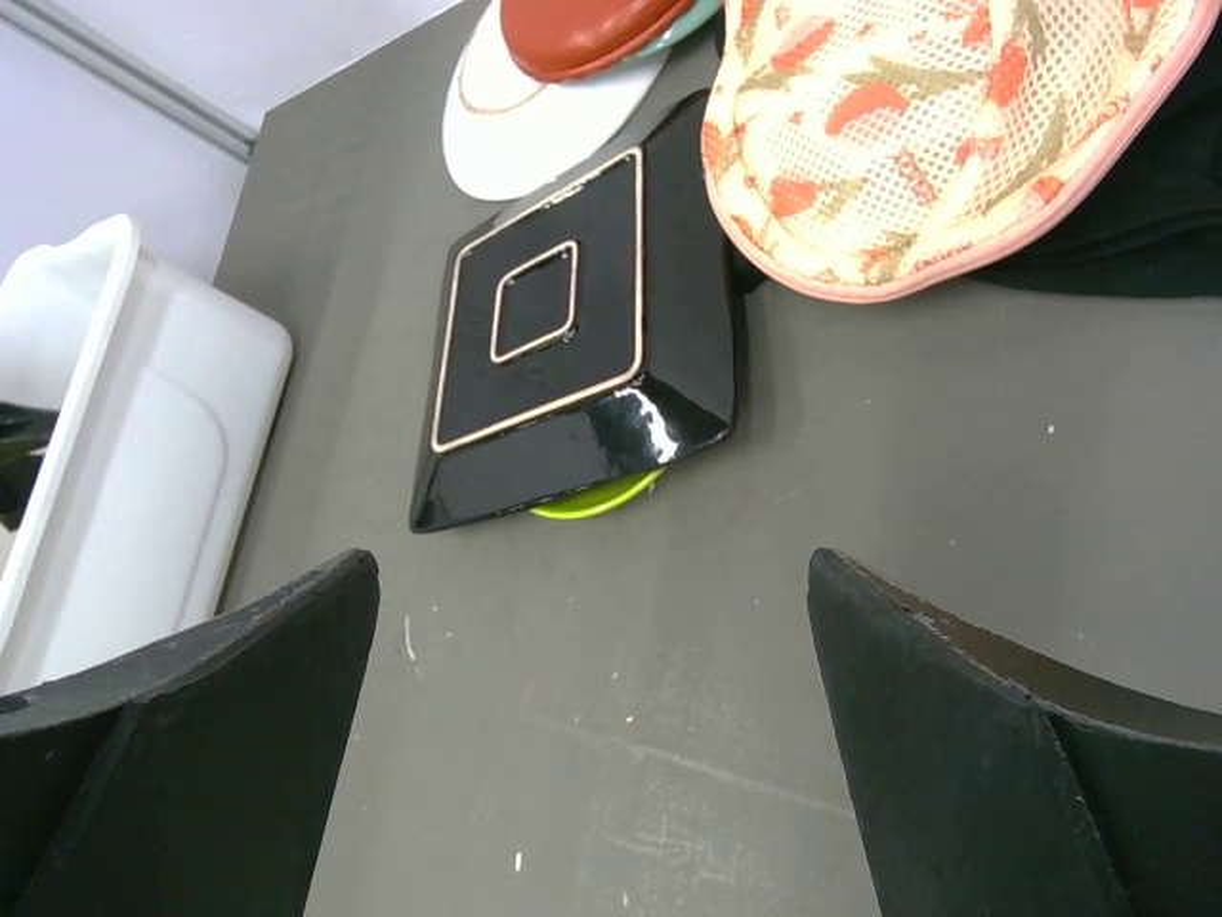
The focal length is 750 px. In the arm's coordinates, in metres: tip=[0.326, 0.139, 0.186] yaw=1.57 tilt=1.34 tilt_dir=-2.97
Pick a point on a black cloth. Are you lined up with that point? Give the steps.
Black cloth: at (1142, 237)
Where the gripper would land if lowered vertically: (873, 667)
Offset right in the picture ≈ 0.116 m
Offset up in the picture ≈ 0.124 m
Picture right, in the arm's axes = (cos(yaw), sin(yaw)) = (cos(1.57), sin(1.57)) = (0.001, 1.000)
Picture up, in the arm's axes = (-sin(yaw), cos(yaw)) = (-1.000, 0.001)
Move = offset right × picture right + offset up × picture up = 0.116 × (0.001, 1.000) + 0.124 × (-1.000, 0.001) = (-0.124, 0.116) m
New position = tip + move = (0.326, 0.139) + (-0.124, 0.116) = (0.202, 0.255) m
Distance to move = √((-0.124)² + 0.116²) = 0.170 m
Lined up (within 0.02 m)? 0.170 ≥ 0.02, so no
